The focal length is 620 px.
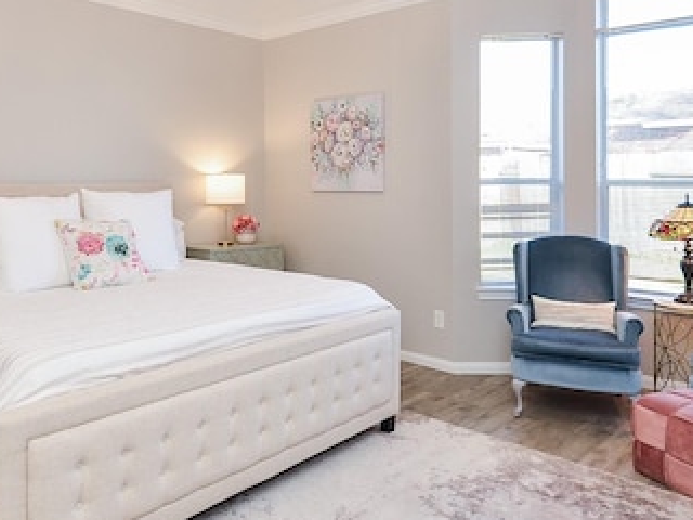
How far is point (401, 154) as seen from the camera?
4372 mm

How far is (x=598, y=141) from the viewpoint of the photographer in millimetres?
4133

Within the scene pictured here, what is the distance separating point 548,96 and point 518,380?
1.97 m

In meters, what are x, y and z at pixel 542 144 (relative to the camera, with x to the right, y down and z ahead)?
(1.33, -0.81, 4.34)

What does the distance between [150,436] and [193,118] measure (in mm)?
3124

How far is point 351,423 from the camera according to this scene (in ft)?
9.66

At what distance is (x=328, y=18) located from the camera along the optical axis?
181 inches

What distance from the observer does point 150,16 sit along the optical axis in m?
4.25

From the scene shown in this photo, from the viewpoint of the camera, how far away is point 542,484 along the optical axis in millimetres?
2739

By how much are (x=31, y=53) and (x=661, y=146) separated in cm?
400

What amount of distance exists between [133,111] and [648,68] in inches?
135

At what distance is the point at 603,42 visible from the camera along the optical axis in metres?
4.11

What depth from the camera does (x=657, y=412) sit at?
9.12 ft

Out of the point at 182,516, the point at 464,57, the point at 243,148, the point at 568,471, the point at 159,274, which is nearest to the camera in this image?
the point at 182,516

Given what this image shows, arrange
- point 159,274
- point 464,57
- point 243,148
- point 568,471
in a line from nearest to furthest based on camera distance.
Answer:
point 568,471, point 159,274, point 464,57, point 243,148

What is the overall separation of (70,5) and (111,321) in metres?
2.60

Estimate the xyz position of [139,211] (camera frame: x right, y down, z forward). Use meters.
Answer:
(-1.25, -0.30, 3.60)

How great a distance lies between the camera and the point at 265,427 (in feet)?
8.18

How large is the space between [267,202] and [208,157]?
0.70m

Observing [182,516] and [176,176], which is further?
[176,176]

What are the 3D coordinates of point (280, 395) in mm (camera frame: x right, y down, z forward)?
(-279, 540, 2546)

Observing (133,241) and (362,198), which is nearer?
(133,241)

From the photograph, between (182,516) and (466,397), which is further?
(466,397)
